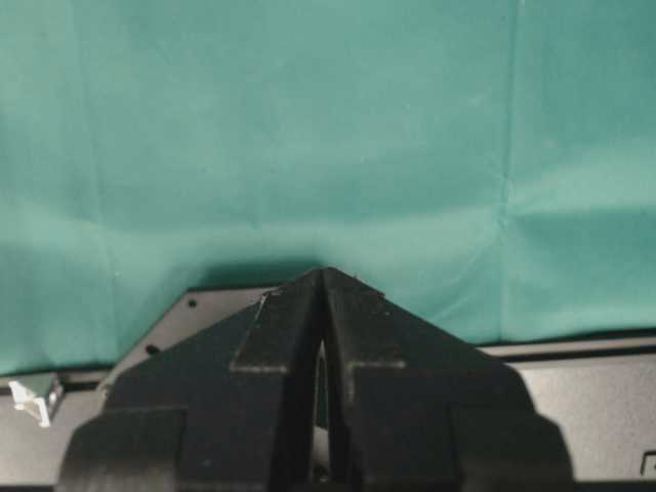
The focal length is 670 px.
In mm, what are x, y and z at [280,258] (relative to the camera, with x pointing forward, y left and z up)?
(395, 26, -2)

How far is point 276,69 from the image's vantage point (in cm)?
35.3

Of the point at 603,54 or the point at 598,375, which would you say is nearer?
the point at 603,54

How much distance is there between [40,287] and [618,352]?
36.7 cm

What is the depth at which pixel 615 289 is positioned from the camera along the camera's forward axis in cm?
41.9

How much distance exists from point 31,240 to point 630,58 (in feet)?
1.149

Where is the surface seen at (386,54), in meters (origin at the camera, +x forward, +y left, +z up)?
(0.354, -0.033, 0.106)

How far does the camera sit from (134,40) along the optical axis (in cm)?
34.3

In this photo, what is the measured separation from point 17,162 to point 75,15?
0.086 meters

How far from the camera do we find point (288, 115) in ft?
1.190

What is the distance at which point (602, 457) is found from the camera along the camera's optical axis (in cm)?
47.4

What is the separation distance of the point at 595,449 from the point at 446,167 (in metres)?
0.241

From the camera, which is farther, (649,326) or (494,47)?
(649,326)

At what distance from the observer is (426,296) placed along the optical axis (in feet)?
1.349

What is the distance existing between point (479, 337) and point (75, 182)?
0.261m

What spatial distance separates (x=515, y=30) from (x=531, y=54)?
16 mm

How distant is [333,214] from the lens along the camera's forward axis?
1.268ft

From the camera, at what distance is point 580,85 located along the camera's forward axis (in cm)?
36.7

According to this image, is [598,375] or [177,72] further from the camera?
[598,375]

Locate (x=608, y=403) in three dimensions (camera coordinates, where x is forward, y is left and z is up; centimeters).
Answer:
(45.5, -19.4, -10.1)

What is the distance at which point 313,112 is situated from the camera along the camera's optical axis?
1.191 feet
